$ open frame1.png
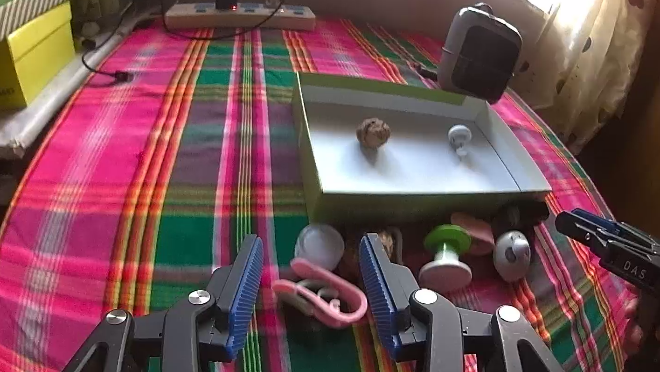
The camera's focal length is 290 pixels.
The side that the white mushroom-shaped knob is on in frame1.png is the right.
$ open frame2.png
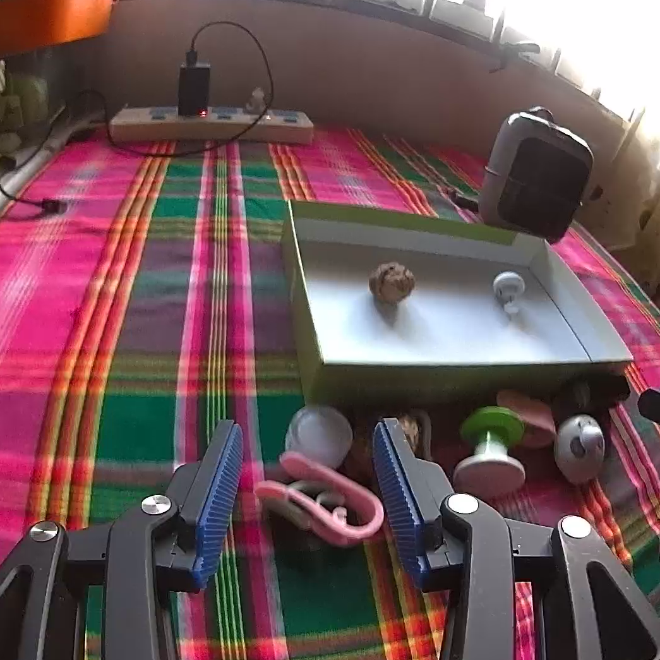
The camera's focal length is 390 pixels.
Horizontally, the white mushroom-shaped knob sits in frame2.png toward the right.
